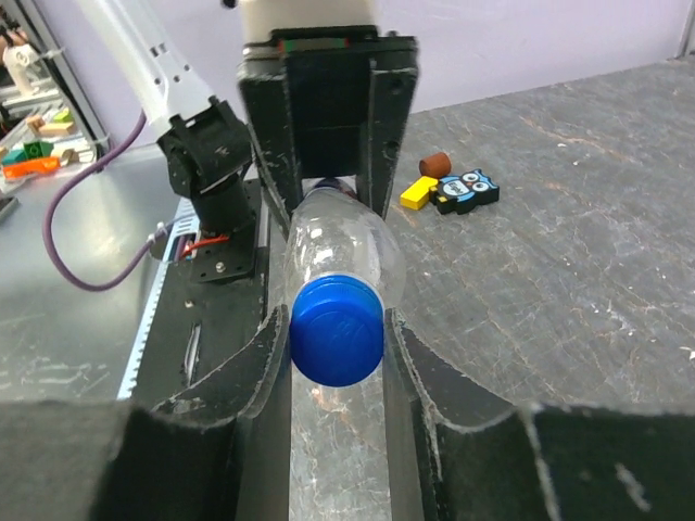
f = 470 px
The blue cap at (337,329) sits 14 centimetres from the camera.
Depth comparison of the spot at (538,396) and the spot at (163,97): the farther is the spot at (163,97).
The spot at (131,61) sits 44 centimetres from the camera.
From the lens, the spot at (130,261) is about 56 centimetres away.
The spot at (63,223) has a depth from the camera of 66 centimetres.
